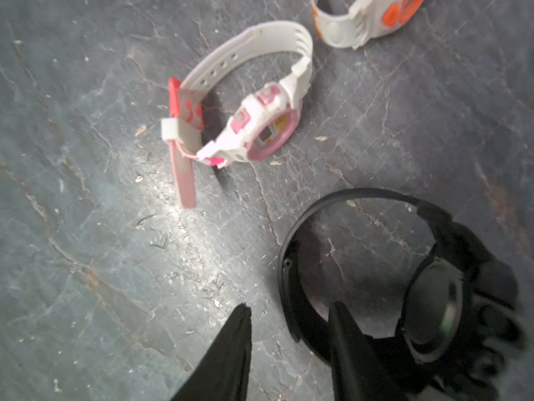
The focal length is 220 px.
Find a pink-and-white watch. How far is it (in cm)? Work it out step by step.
Location: (260, 127)
Edges: (169, 151), (311, 54)
Span in the image = sqrt((311 - 169)^2 + (151 - 54)^2) = 172 px
Actual span ≈ 6.5 cm
Depth = focal length * actual span / span in the image = 220 * 6.5 / 172 = 8.3 cm
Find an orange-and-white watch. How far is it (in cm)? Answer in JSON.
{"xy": [373, 18], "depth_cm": 8.4}
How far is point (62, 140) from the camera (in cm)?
10.8
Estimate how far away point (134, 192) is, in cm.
11.1
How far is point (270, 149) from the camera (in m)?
0.10
